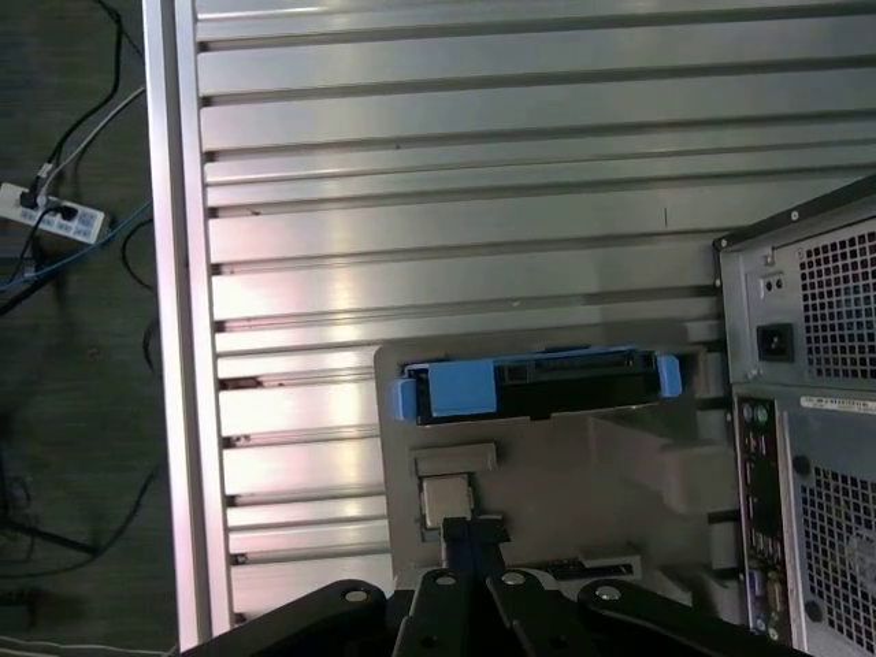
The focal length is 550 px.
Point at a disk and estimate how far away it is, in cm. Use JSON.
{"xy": [534, 388], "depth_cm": 22.2}
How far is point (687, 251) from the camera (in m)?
0.384
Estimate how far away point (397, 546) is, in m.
0.362
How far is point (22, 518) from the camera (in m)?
1.172
